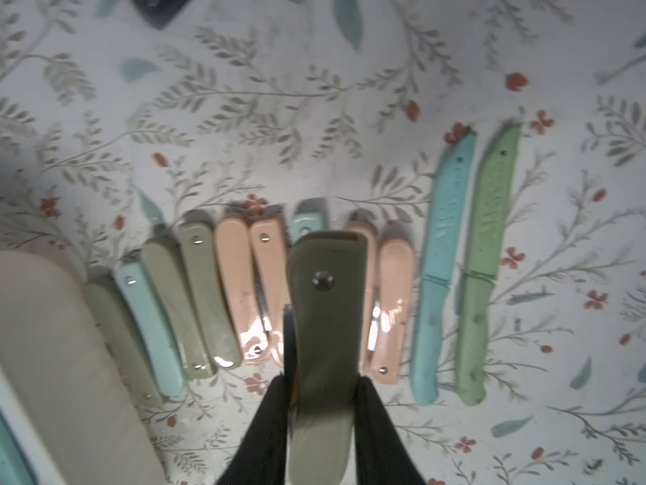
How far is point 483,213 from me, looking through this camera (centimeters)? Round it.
16cm

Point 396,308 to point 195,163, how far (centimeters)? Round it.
15cm

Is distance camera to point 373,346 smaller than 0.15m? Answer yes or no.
no

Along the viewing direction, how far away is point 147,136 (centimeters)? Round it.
17cm

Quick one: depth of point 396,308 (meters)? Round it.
0.18m

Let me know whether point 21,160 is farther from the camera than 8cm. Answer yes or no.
yes

